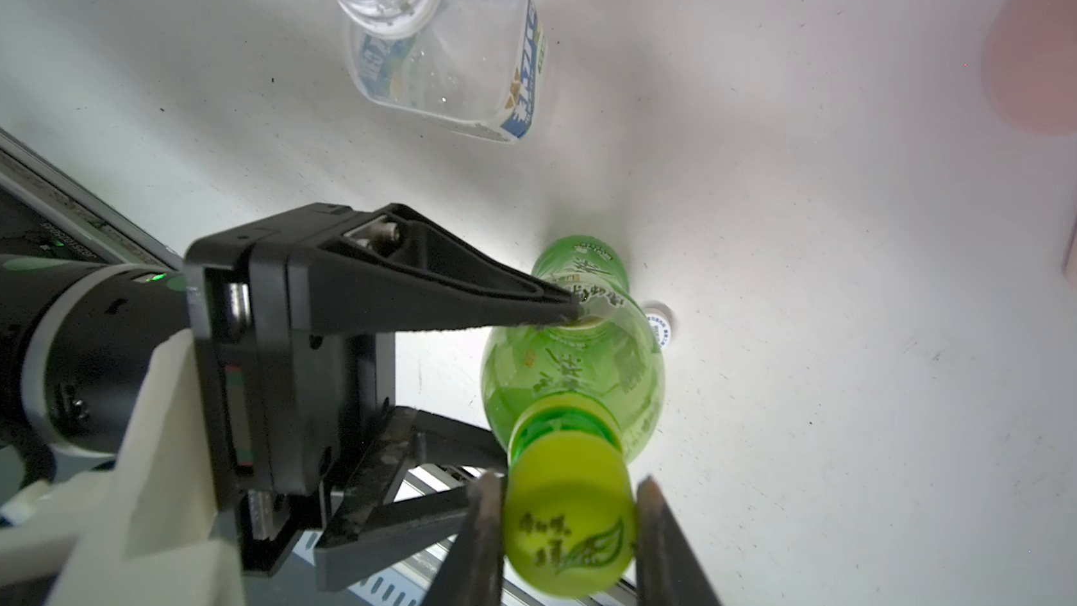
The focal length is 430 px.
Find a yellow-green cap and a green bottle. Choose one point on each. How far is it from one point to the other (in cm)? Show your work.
Yellow-green cap: pixel (570, 511), depth ≈ 8.5 cm
Green bottle: pixel (579, 415), depth ≈ 10.4 cm
Difference across the image ≈ 1.2 cm
Depth difference = 10.4 - 8.5 = 1.9 cm
Straight-line distance = √(difference across the image² + depth difference²) = √(1.2² + 1.9²) = 2.2 cm
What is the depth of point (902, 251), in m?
0.299
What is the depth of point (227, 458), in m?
0.119
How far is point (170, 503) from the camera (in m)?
0.091
